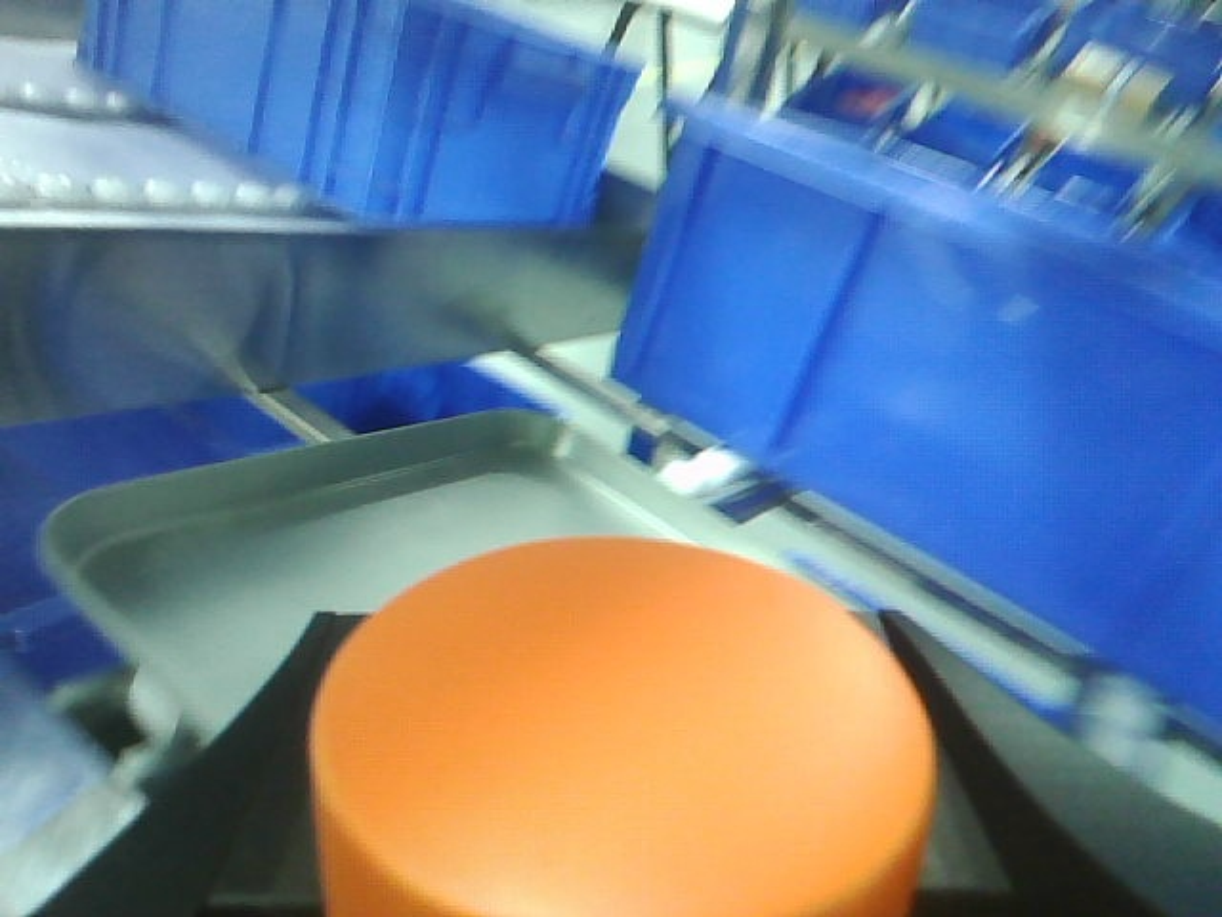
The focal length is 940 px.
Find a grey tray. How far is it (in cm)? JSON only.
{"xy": [201, 568], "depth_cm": 32.0}
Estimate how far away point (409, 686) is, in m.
0.078
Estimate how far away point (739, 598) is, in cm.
8.8
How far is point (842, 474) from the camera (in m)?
0.533
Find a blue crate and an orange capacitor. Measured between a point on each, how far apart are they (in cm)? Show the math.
Blue crate: pixel (986, 373), depth: about 48.0 cm
Orange capacitor: pixel (579, 726), depth: about 7.2 cm
Offset in the image plane: about 19.9 cm
Depth offset = 48.0 - 7.2 = 40.8 cm
Straight-line distance = sqrt(offset in the image plane^2 + depth offset^2) = sqrt(19.9^2 + 40.8^2) = 45.4 cm
